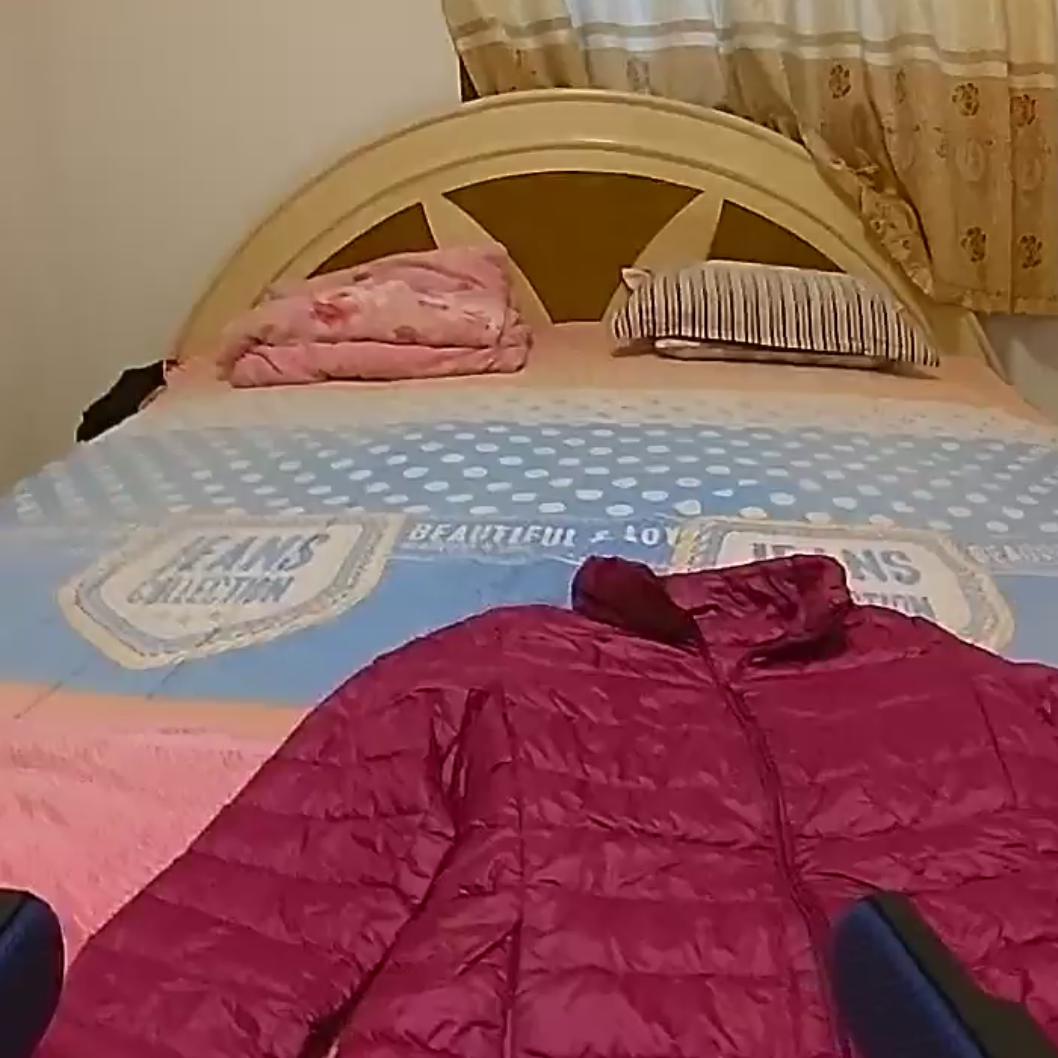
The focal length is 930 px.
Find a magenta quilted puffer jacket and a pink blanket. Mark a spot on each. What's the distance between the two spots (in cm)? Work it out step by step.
Magenta quilted puffer jacket: pixel (564, 853), depth: about 44.9 cm
Pink blanket: pixel (437, 313), depth: about 163.1 cm
Gap across the image: about 68.3 cm
Depth gap = 163.1 - 44.9 = 118.2 cm
Total distance = sqrt(gap across the image^2 + depth gap^2) = sqrt(68.3^2 + 118.2^2) = 136.5 cm
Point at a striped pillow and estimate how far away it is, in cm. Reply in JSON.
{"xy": [774, 313], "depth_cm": 160.3}
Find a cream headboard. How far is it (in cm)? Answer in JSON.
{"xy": [588, 183], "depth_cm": 183.4}
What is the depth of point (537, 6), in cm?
170.8
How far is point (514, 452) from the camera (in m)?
1.18
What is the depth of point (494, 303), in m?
1.75
